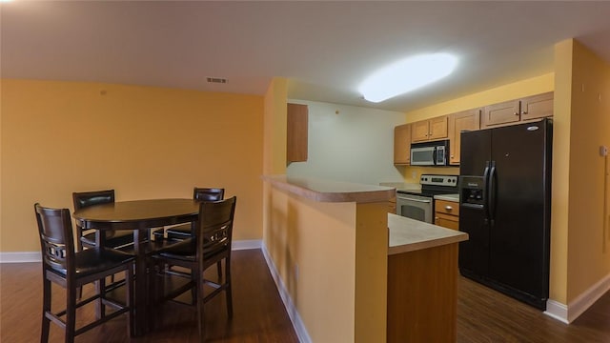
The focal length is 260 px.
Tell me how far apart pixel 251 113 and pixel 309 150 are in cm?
109

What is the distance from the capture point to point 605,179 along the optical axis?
8.57 ft

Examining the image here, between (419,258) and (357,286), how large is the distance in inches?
15.7

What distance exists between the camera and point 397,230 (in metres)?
1.50

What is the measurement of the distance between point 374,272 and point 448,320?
632mm

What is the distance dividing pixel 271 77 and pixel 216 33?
106cm

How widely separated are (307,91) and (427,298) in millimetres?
2994

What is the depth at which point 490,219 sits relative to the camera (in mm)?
2682

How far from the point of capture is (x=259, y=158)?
4.02 metres

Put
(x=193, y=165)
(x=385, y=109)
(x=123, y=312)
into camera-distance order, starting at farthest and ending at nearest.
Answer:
(x=385, y=109), (x=193, y=165), (x=123, y=312)

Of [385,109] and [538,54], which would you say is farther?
[385,109]

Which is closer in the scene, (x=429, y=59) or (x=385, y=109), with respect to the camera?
(x=429, y=59)

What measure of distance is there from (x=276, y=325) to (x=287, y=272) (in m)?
0.43

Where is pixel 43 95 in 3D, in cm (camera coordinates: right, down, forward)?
(-333, -96, 334)

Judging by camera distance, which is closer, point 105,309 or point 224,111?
point 105,309

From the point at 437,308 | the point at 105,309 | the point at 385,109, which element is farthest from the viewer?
the point at 385,109

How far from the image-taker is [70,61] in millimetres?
2656

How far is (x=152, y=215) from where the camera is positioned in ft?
6.50

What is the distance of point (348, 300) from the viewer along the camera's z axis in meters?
1.19

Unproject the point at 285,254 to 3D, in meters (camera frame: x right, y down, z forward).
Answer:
(-0.18, 0.78, 2.45)

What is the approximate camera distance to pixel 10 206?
3.31m

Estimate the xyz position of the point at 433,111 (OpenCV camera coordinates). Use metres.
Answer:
(2.17, -1.01, 4.43)

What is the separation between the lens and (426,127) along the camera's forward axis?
4.18 meters
